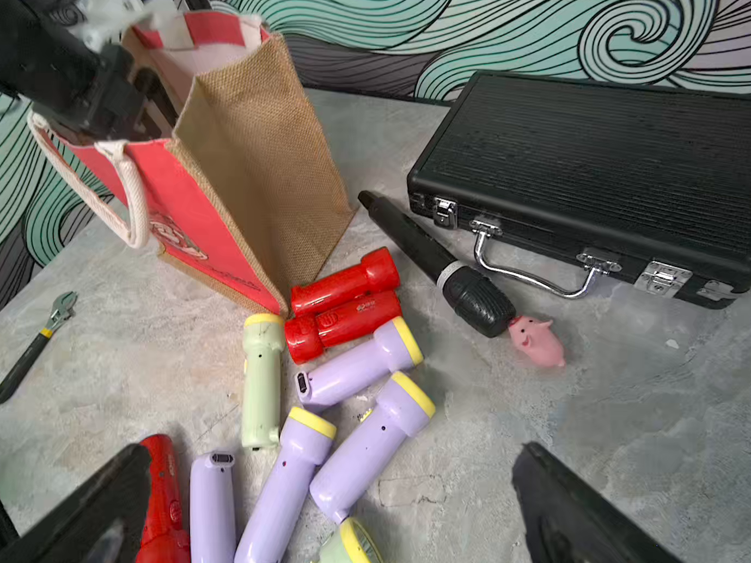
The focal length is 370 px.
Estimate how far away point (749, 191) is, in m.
0.307
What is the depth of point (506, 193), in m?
0.370
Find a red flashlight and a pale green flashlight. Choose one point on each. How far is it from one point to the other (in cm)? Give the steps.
Red flashlight: at (344, 323), depth ≈ 38.3 cm
Pale green flashlight: at (264, 325), depth ≈ 40.0 cm
Offset across the image ≈ 8.6 cm
Depth offset = 40.0 − 38.3 = 1.7 cm
Straight-line distance = √(offset across the image² + depth offset²) = √(8.6² + 1.7²) = 8.8 cm
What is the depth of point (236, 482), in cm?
35.4
